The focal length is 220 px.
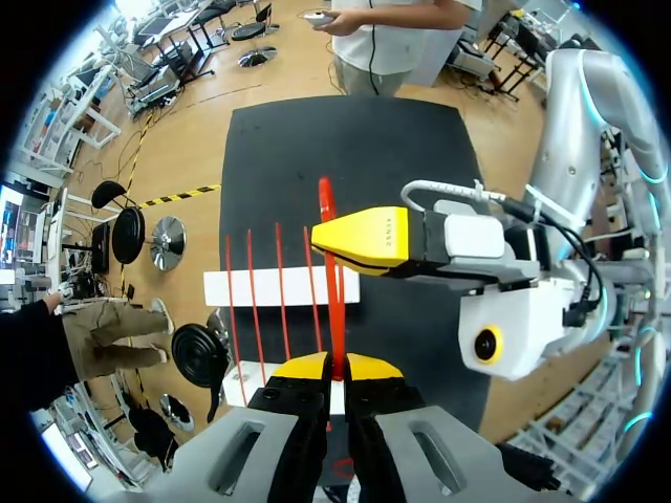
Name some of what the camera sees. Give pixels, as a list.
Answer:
- red tape strand (332,275)

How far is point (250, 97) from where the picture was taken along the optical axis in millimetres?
1281

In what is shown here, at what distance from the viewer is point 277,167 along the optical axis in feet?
1.564

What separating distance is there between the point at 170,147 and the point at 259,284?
5.940 ft

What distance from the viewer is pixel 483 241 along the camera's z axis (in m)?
0.090

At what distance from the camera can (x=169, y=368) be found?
3.810ft

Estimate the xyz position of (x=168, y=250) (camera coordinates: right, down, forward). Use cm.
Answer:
(-118.1, -5.5, 119.0)

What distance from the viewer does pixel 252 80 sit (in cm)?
129.4

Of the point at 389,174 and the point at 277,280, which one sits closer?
the point at 277,280

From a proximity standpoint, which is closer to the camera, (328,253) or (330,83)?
(328,253)

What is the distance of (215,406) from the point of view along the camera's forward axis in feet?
1.855

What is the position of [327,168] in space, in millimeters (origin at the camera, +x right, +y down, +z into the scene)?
(-29, -209, 482)

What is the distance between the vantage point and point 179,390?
3.783 ft

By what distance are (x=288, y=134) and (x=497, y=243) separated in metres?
0.539

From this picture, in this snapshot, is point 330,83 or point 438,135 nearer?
point 438,135

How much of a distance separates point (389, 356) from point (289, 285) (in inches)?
11.31

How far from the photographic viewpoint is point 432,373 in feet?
1.526

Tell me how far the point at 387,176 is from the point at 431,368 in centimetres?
47.5
